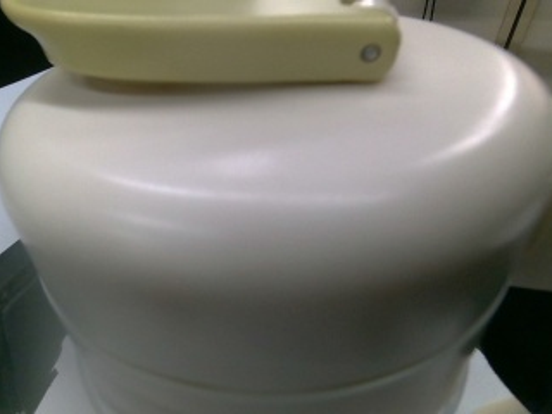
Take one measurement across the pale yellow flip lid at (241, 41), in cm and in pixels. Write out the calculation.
Real size ≈ 5.1 cm
Endpoints: (40, 41), (399, 41)
Size in the image = 399 − 40 = 359 px
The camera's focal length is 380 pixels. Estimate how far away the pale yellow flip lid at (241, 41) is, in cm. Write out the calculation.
Distance = focal length × real size ÷ size in the image = 380 × 5.1 ÷ 359 = 5.4 cm
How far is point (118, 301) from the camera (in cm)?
4.8
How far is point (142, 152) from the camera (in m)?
0.05
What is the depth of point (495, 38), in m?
1.07
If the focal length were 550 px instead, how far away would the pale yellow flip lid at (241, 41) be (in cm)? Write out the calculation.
Distance = focal length × real size ÷ size in the image = 550 × 5.1 ÷ 359 = 7.8 cm
